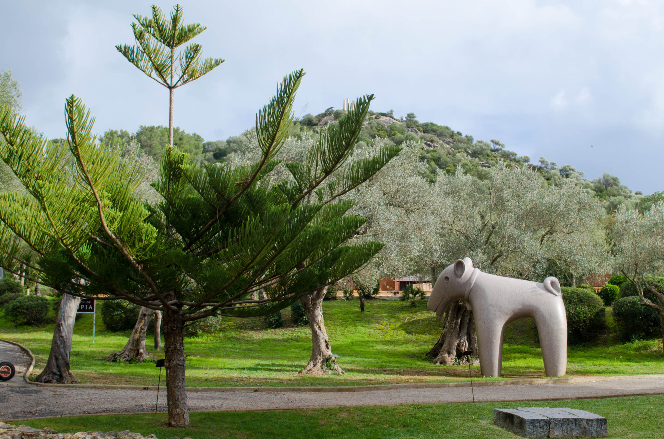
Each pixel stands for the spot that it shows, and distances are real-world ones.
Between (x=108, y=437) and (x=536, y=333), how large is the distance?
16185 millimetres

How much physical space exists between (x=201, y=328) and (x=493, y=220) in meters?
12.4

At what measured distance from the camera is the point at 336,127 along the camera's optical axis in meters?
4.56

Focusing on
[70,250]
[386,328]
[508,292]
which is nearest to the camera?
[70,250]

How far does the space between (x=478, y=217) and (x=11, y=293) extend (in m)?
23.0

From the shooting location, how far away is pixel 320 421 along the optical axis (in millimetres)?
6109

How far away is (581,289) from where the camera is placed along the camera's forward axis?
15.9 m

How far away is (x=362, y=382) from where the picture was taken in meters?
9.91

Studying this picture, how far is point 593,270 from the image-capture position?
1513 centimetres

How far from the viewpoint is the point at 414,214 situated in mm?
15391

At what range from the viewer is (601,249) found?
17219 millimetres

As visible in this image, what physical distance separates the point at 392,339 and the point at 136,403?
12.6 m

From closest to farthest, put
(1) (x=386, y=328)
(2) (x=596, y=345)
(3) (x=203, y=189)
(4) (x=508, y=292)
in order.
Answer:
(3) (x=203, y=189) → (4) (x=508, y=292) → (2) (x=596, y=345) → (1) (x=386, y=328)

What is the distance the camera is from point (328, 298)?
89.8ft

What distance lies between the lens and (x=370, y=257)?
5176 millimetres

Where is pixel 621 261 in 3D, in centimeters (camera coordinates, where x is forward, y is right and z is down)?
(1398, 890, 130)

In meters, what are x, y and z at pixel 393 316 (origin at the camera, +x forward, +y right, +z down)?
(21.69, 2.95, 4.65)

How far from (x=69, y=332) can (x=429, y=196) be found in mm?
11509

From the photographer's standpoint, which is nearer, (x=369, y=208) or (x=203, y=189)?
(x=203, y=189)

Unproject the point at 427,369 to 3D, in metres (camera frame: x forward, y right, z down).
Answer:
(12.63, 2.65, 4.17)

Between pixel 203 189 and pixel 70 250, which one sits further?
pixel 203 189

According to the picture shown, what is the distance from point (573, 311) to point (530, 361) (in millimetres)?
2796

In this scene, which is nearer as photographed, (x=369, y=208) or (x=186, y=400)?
(x=186, y=400)
